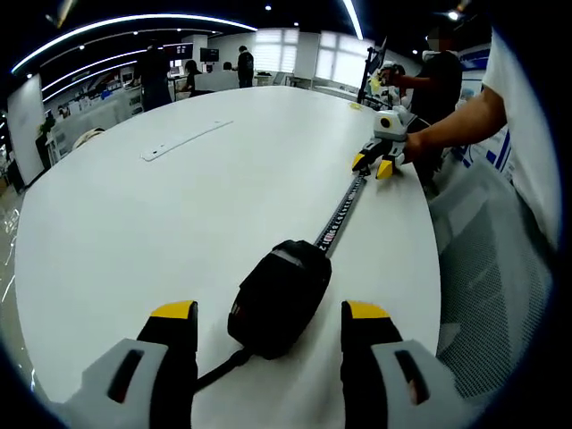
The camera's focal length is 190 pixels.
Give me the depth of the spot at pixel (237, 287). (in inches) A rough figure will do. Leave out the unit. 7
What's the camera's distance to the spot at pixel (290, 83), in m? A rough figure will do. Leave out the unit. 4.73
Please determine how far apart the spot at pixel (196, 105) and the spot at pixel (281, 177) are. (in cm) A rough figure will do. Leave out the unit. 72
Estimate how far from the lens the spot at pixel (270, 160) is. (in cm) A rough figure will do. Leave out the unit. 35
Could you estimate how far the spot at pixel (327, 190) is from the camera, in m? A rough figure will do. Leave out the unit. 0.30
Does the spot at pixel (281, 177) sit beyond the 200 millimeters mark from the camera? yes
